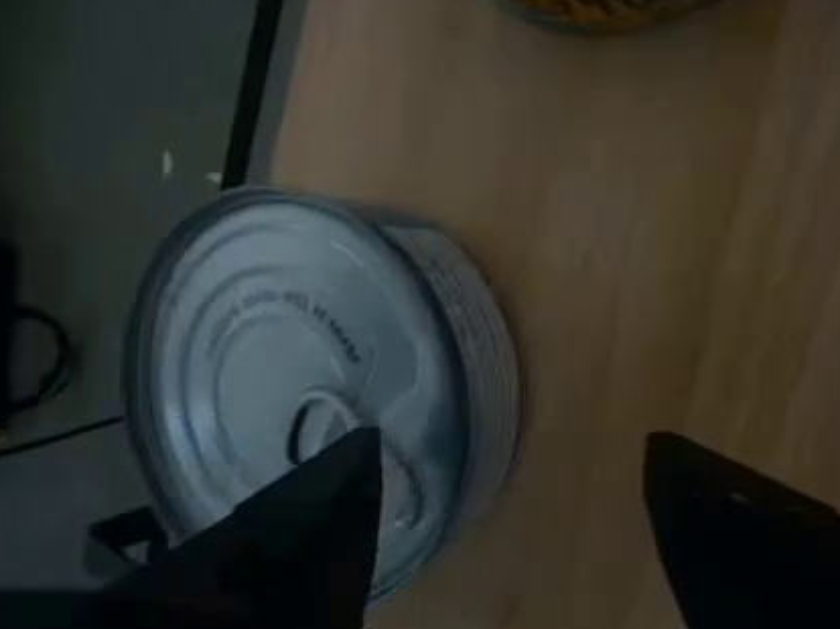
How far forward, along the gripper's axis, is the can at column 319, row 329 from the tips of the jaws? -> Something like 17 millimetres.
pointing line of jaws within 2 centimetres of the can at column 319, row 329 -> nope
